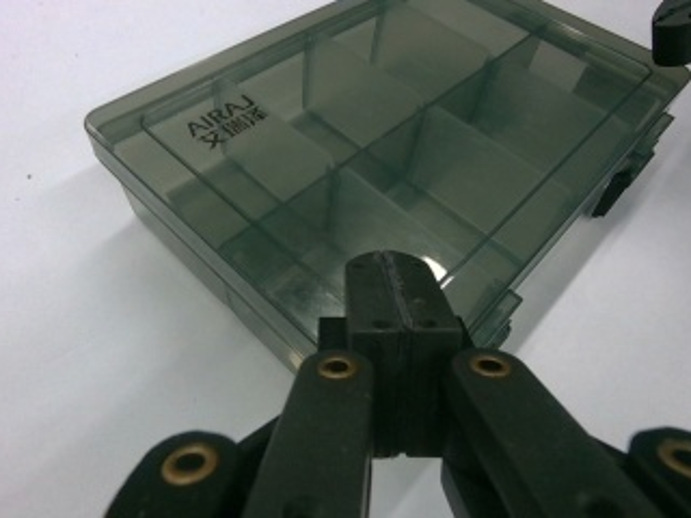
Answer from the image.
What is the distance between the camera and the spot at column 175, row 387? Reply in plain English.
Answer: The spot at column 175, row 387 lies at roughly 5.9 in from the camera.
In this photo, does the spot at column 668, row 214 lie less than 14 in from the point the shot was taken from? True or false?
Answer: True.
Estimate the distance between the camera and the spot at column 61, row 212. Reply in plain English.
Answer: The camera is separated from the spot at column 61, row 212 by 7.2 in.
I want to know how far the spot at column 109, row 352 is from the camera. Reply in plain English.
Answer: From the viewpoint of this photo, the spot at column 109, row 352 is 6.0 in away.
